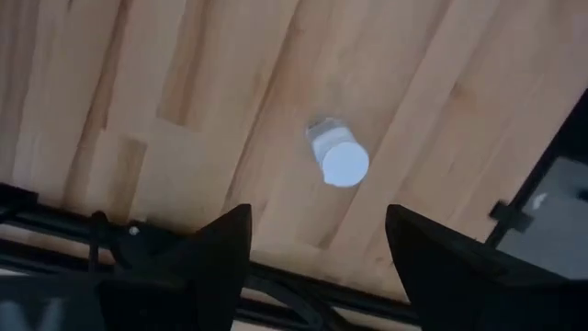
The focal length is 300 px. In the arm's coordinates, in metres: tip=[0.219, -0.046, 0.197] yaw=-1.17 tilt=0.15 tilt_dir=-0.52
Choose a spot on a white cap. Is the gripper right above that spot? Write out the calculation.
White cap: pixel (342, 156)
Where the gripper would land: (282, 135)
Gap right in the image: about 0.042 m
Gap up in the image: about -0.007 m
Image right, in the arm's axes = (cos(yaw), sin(yaw)) = (cos(-1.17), sin(-1.17)) = (0.390, -0.921)
Image up, in the arm's axes = (-sin(yaw), cos(yaw)) = (0.921, 0.390)
Move = gap right * image right + gap up * image up = 0.042 * (0.390, -0.921) + (-0.007) * (0.921, 0.390) = (0.010, -0.041) m
New position = tip + move = (0.219, -0.046) + (0.010, -0.041) = (0.229, -0.087) m
Length of the move = sqrt(0.010^2 + (-0.041)^2) = 0.042 m
Lined up (within 0.02 m)? 0.042 >= 0.02, so no
